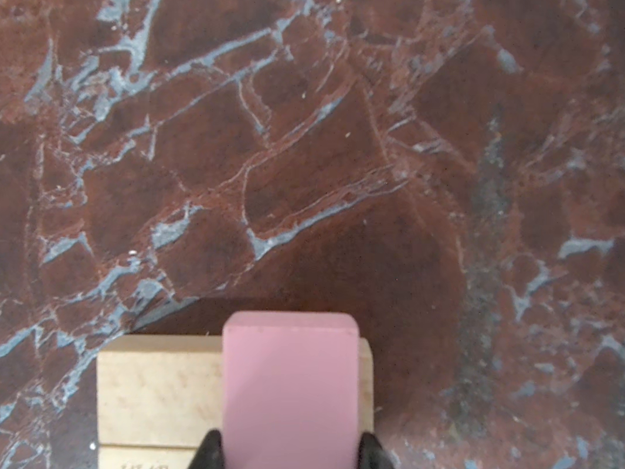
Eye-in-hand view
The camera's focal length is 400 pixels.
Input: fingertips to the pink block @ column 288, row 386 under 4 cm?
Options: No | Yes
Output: Yes
